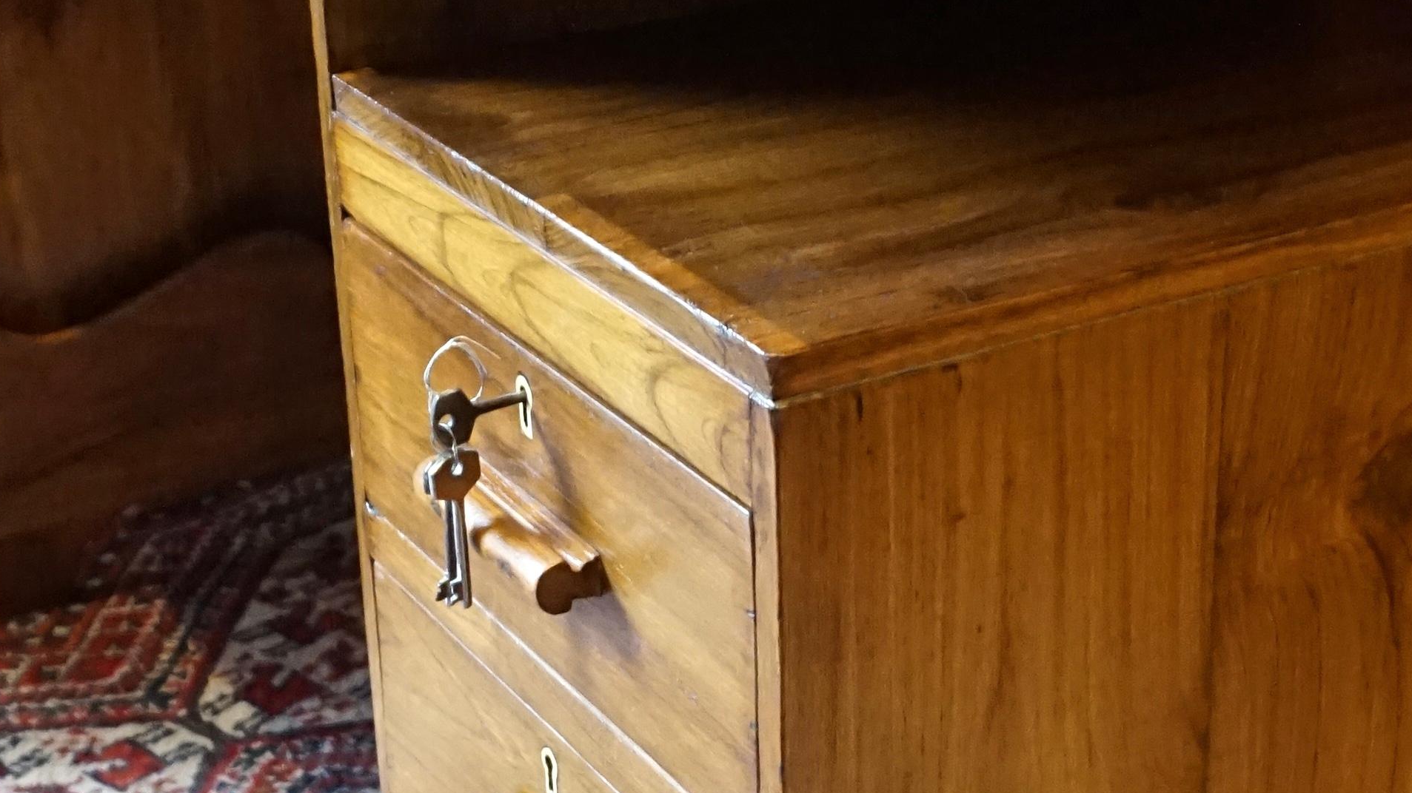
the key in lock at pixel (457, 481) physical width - 2 cm
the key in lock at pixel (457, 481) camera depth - 110 cm
